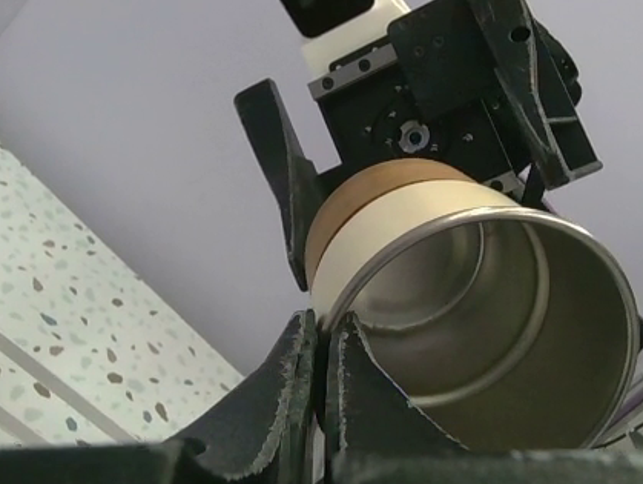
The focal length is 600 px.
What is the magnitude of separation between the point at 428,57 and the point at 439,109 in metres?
0.025

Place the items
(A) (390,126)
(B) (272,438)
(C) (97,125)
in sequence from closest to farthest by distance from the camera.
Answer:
1. (B) (272,438)
2. (A) (390,126)
3. (C) (97,125)

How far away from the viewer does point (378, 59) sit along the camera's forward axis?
0.930 ft

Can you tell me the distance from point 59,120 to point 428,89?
809 mm

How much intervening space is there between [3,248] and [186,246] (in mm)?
265

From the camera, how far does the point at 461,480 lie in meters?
0.033

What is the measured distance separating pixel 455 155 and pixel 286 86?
0.621 metres

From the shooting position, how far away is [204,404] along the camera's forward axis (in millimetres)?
795

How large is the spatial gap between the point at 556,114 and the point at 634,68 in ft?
2.092

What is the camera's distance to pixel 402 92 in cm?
29.0

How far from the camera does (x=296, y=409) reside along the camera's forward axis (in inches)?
3.54

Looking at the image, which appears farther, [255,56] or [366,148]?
[255,56]

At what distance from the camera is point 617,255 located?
0.823m

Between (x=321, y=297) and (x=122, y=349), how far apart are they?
67.7 cm

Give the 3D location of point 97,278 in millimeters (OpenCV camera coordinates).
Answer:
(-299, 49, 824)

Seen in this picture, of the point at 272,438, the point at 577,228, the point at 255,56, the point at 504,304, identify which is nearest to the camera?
the point at 272,438

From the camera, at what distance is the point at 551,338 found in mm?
160

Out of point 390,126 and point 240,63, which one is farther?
point 240,63

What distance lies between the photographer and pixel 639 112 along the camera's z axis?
2.549ft

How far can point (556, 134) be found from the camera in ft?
0.794

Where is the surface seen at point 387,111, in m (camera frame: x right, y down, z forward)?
(0.033, -0.065, 0.293)

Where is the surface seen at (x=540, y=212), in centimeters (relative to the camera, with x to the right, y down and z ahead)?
(4.7, -0.6, 12.4)

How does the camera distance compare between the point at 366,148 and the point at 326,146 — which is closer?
the point at 366,148
